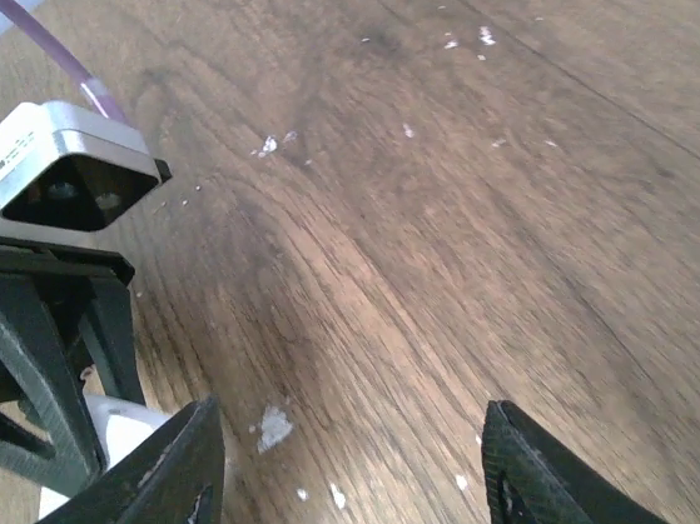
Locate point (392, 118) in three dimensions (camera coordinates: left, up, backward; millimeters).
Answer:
(-24, 80, -270)

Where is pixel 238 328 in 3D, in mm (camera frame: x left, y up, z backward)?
(58, -34, -255)

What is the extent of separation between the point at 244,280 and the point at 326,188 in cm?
6.7

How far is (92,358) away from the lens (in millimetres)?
191

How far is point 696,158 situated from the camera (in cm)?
20.3

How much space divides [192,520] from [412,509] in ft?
0.436

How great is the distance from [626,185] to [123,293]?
225 mm

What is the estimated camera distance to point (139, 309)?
0.285 meters

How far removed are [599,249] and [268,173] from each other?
181mm

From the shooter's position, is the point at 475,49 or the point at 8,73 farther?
the point at 8,73

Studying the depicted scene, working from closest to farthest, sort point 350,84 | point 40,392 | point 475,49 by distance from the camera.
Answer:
point 40,392
point 475,49
point 350,84

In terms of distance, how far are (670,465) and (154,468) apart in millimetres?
177

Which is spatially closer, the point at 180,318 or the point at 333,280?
the point at 333,280

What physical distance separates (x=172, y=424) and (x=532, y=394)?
153 millimetres

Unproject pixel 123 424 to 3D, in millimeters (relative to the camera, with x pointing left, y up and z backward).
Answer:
(78, -56, -169)

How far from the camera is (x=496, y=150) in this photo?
23.9cm

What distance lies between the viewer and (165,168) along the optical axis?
20.0cm

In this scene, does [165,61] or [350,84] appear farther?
[165,61]

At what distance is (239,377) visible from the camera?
0.244 meters

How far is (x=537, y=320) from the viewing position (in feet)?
0.664

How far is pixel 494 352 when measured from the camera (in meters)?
0.204

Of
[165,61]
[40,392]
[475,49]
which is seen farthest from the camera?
[165,61]

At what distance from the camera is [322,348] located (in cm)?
23.3
